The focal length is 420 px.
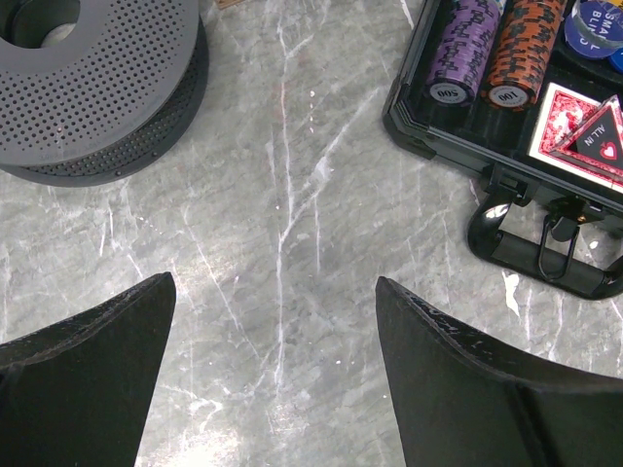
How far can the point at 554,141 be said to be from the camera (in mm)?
330

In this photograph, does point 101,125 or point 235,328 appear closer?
point 101,125

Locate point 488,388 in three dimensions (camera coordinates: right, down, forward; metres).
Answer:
(0.028, 0.024, 0.067)

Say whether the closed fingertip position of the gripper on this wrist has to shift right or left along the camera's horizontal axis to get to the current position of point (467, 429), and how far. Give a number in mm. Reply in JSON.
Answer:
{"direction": "right", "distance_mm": 41}

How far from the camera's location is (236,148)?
0.322 m

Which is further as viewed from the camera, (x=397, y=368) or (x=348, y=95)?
(x=348, y=95)

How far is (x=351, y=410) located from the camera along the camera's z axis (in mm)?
316

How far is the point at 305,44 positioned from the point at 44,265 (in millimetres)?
261

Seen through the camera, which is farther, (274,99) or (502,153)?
(274,99)

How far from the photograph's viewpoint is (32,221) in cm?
29.5

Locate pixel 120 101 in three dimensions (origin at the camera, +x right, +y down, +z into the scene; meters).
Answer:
(-0.115, -0.079, 0.247)

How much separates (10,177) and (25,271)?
70 millimetres

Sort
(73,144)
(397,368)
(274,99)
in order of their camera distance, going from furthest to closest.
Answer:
1. (274,99)
2. (73,144)
3. (397,368)

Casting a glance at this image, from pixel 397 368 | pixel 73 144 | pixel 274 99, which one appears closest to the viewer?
pixel 397 368

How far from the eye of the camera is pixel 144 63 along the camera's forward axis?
252 millimetres

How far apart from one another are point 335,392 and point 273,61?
0.856 feet

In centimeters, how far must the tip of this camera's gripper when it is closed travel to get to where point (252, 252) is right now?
17.0

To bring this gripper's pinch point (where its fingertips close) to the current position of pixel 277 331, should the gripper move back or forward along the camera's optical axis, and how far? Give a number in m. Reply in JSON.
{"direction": "forward", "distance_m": 0.165}

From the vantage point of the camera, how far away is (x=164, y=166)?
0.312 metres

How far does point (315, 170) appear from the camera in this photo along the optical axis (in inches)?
12.95

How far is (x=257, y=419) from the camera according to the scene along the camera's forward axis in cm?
30.5

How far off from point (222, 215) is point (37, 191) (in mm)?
136

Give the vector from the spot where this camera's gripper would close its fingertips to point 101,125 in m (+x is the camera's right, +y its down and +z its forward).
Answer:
(-0.112, -0.083, 0.096)

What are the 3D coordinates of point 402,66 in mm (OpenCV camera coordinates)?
(66, -122, 311)

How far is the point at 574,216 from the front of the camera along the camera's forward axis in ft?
1.039

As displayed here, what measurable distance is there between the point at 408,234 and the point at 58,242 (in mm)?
263

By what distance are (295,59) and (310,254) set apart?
0.156 m
